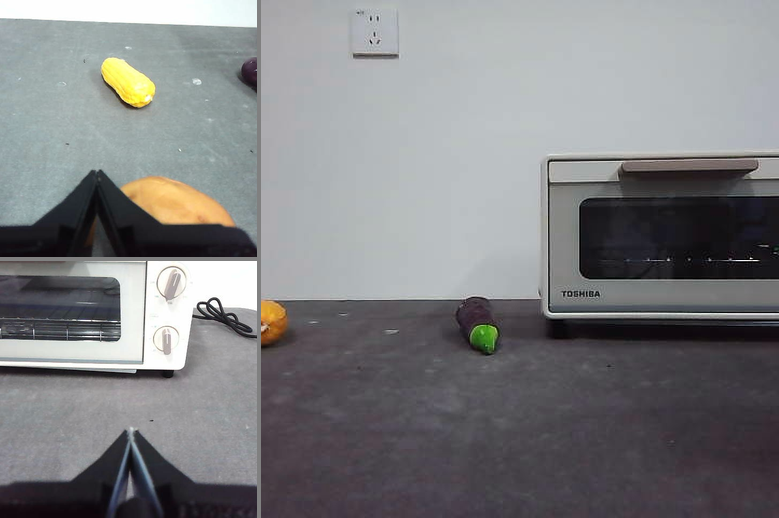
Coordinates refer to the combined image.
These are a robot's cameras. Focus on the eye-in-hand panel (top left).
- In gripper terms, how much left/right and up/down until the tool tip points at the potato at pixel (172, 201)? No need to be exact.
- right 4cm, then down 2cm
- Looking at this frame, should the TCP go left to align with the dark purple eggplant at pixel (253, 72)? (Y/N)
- N
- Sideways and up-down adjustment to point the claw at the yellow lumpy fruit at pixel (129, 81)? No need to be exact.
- right 5cm, then up 1cm
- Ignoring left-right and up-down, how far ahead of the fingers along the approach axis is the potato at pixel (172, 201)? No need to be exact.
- 1cm
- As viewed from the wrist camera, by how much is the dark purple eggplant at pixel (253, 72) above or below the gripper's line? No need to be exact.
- up 2cm
